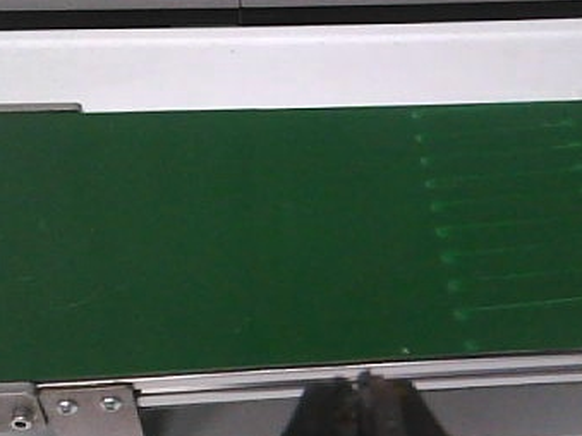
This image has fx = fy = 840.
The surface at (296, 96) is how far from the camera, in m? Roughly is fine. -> 0.53 m or so.
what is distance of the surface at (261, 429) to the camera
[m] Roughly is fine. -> That's 0.39 m.
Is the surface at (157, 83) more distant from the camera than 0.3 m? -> Yes.
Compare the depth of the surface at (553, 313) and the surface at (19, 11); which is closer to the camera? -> The closer one is the surface at (553, 313).
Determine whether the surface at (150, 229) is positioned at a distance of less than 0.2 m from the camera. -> No.
